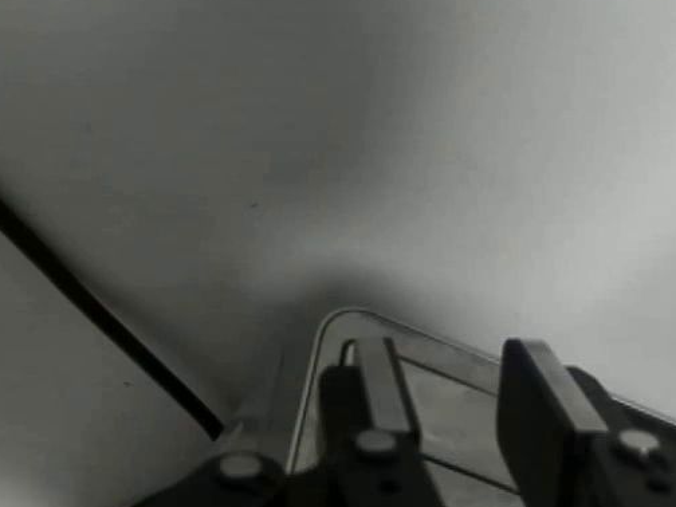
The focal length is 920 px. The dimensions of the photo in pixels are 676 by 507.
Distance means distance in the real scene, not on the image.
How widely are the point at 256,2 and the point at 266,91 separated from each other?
0.082 ft

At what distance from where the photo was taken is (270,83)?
22.2cm

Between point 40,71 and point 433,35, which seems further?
point 40,71

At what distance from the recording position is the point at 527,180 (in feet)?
0.77

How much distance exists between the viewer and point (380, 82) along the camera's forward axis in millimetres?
218

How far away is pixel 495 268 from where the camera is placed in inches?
10.23

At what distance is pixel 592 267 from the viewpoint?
0.830 feet

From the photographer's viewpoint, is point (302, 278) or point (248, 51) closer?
point (248, 51)

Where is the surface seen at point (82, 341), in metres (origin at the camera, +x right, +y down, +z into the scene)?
(-0.092, 0.031, 0.322)

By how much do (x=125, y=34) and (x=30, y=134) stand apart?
0.05 metres

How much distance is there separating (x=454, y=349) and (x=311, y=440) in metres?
0.06

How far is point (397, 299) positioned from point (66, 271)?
107 mm

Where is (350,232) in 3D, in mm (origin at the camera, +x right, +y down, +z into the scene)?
(3, -6, 258)

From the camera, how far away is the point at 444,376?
10.16 inches

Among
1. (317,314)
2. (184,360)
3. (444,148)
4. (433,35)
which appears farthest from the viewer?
(184,360)

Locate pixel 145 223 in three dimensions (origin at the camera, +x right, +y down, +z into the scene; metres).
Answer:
(-0.057, -0.009, 0.268)

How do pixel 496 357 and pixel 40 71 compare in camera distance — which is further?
pixel 496 357

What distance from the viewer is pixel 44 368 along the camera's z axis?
0.34 m

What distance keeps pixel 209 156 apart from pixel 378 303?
0.235ft

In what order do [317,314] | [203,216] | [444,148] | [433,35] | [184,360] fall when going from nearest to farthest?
[433,35] → [444,148] → [203,216] → [317,314] → [184,360]

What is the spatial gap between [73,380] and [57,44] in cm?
16.2

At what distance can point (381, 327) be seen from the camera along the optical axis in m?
0.26

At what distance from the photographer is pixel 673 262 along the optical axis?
24.8 cm
